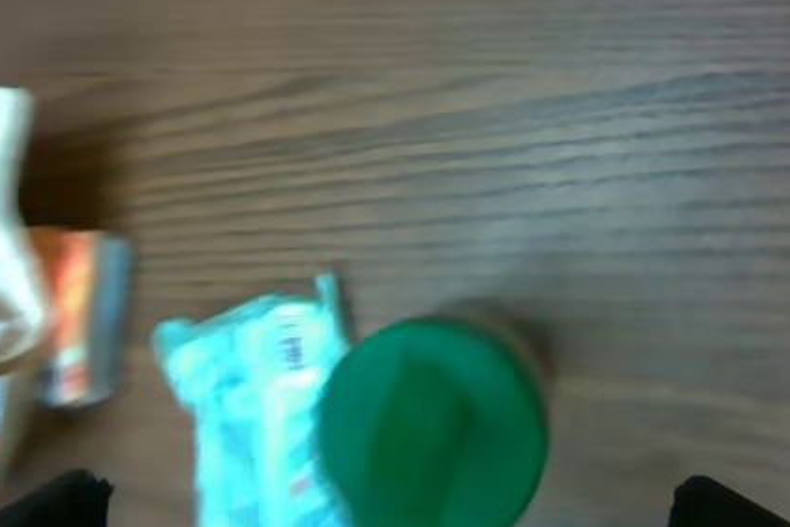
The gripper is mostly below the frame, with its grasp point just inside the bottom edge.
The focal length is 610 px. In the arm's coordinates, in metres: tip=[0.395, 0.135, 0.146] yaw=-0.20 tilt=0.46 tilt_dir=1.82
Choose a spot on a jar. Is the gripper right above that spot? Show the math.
Jar: pixel (434, 436)
Where the gripper would land: (461, 406)
Error right in the picture ≈ -0.007 m
Error up in the picture ≈ -0.009 m
Picture right, in the arm's axes = (cos(yaw), sin(yaw)) = (cos(-0.20), sin(-0.20)) = (0.980, -0.199)
Picture up, in the arm's axes = (-sin(yaw), cos(yaw)) = (0.199, 0.980)
Move = error right * picture right + error up * picture up = -0.007 * (0.980, -0.199) + (-0.009) * (0.199, 0.980) = (-0.009, -0.007) m
Target = tip + move = (0.395, 0.135) + (-0.009, -0.007) = (0.386, 0.128) m
Distance to move = sqrt((-0.009)^2 + (-0.007)^2) = 0.011 m
Lined up (within 0.02 m)? 0.011 < 0.02, so yes
